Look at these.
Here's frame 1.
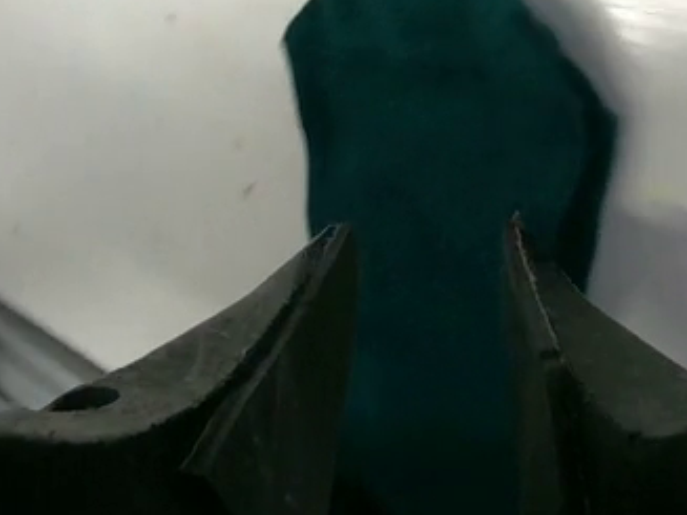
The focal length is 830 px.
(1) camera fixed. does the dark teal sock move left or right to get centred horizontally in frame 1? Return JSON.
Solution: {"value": "left"}
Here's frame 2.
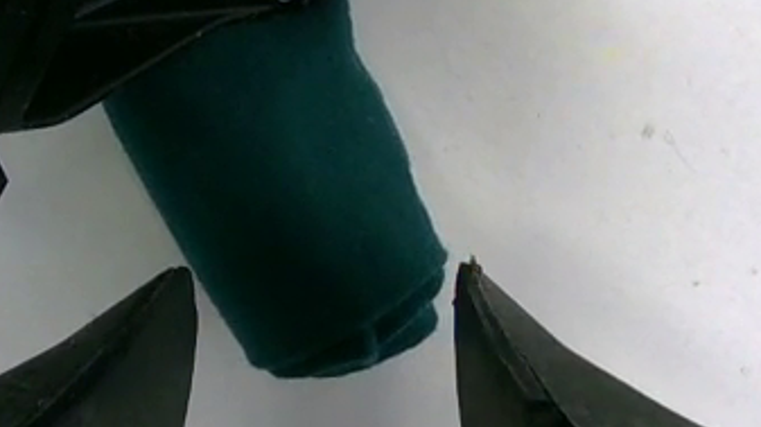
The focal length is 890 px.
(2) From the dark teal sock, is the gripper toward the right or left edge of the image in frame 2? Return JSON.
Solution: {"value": "right"}
